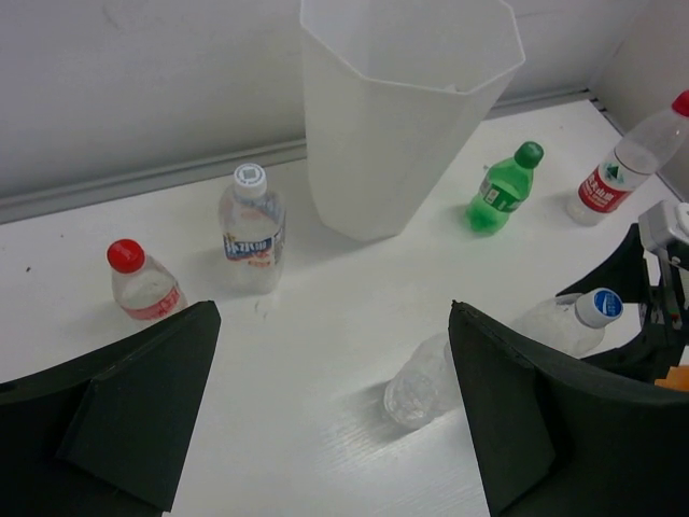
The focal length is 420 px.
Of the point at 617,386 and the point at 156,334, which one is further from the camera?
the point at 156,334

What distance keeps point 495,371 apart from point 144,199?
59.3 cm

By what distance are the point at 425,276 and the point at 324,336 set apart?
0.552 ft

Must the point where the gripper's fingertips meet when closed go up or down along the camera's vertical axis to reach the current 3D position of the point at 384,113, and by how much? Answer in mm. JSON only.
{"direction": "up", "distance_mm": 147}

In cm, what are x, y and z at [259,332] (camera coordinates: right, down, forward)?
(-10.9, 9.0, 52.0)

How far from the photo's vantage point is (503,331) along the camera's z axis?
4.39 inches

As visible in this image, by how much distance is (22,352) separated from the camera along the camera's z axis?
1.545 ft

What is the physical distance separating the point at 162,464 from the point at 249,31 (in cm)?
55.7

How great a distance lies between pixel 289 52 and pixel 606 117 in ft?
2.207

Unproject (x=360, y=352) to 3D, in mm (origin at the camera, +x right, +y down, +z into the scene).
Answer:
(14, 116, 525)

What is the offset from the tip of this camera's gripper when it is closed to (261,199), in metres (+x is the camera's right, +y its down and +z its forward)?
(-0.078, -0.076, 0.260)

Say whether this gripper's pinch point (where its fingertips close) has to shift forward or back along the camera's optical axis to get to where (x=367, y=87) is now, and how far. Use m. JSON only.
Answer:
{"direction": "forward", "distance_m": 0.200}

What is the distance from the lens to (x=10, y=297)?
0.498m

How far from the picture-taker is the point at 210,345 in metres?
0.144

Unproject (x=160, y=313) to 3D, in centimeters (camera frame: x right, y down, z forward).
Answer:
(-19.8, 5.8, 44.2)

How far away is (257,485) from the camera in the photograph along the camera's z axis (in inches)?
17.31

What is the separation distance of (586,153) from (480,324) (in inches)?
31.00

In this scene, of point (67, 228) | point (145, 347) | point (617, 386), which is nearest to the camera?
point (617, 386)

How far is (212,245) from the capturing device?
1.867 feet

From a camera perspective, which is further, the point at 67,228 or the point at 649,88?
the point at 649,88

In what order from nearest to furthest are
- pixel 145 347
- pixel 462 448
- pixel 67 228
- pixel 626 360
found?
pixel 145 347
pixel 626 360
pixel 462 448
pixel 67 228

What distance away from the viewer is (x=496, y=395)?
10.3 centimetres

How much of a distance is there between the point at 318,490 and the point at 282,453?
0.175 ft

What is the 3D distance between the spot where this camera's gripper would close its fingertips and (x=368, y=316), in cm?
40.6

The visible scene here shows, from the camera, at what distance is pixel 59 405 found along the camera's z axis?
0.069 m

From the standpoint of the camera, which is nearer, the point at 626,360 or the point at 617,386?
the point at 617,386

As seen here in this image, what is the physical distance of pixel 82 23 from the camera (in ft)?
1.510
